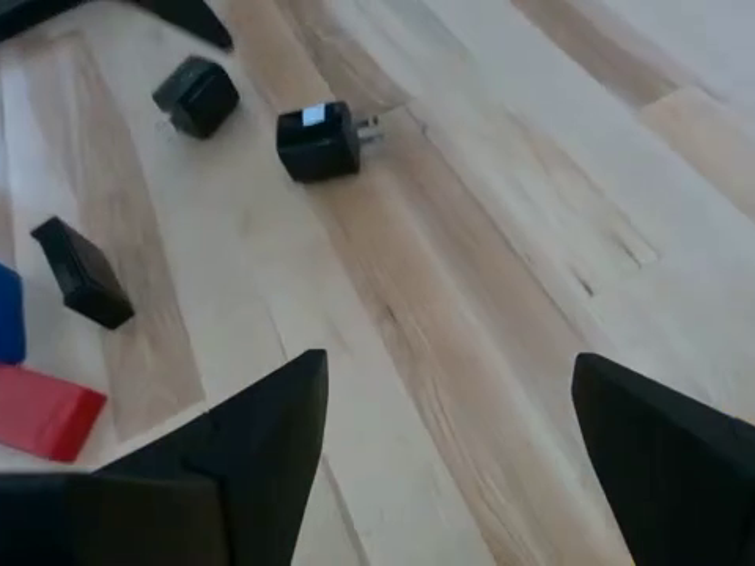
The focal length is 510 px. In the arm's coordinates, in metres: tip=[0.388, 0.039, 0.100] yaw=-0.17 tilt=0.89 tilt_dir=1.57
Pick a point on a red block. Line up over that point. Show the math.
Red block: pixel (32, 411)
Spot straight below the gripper: (489, 467)
Gap right in the picture ≈ -0.211 m
Gap up in the picture ≈ 0.029 m
Picture right, in the arm's axes = (cos(yaw), sin(yaw)) = (cos(-0.17), sin(-0.17)) = (0.986, -0.169)
Picture up, in the arm's axes = (-sin(yaw), cos(yaw)) = (0.169, 0.986)
Move = gap right · picture right + gap up · picture up = -0.211 · (0.986, -0.169) + 0.029 · (0.169, 0.986) = (-0.203, 0.064) m
Target = tip + move = (0.388, 0.039) + (-0.203, 0.064) = (0.185, 0.103) m
Length of the move = √((-0.203)² + 0.064²) = 0.213 m
Already lined up (within 0.02 m)? 0.213 ≥ 0.02, so no
